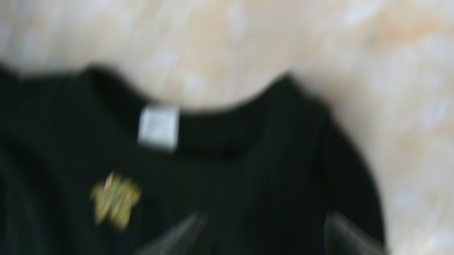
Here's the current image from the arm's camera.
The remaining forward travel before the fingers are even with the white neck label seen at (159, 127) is 10.3 cm.
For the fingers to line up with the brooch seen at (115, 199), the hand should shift 12.6 cm left.
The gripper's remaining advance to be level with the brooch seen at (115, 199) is 7.8 cm.
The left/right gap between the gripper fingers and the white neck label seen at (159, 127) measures 8.0 cm left.
